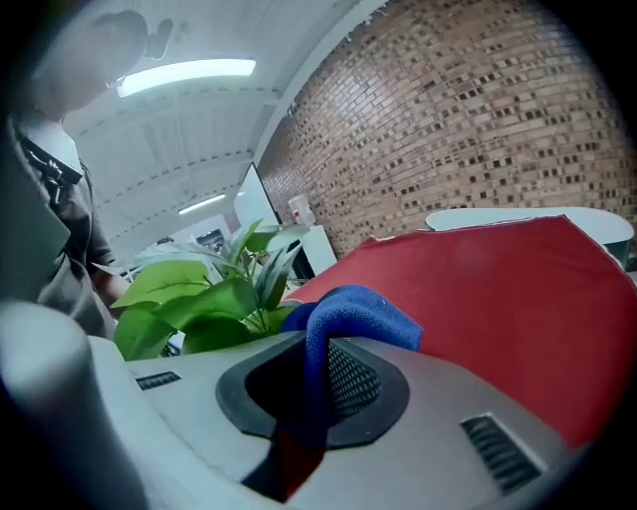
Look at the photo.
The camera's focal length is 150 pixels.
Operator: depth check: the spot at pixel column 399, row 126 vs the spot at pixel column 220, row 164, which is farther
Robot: I'd go with the spot at pixel column 220, row 164.
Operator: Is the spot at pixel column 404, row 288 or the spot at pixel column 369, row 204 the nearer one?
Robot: It looks like the spot at pixel column 404, row 288 is nearer.
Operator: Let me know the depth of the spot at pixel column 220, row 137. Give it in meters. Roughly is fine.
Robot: 2.6 m from the camera.
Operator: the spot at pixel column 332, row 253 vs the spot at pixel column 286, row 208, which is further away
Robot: The spot at pixel column 286, row 208, I'd say.
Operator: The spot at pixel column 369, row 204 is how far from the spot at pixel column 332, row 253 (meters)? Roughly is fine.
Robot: My estimate is 1.1 m.
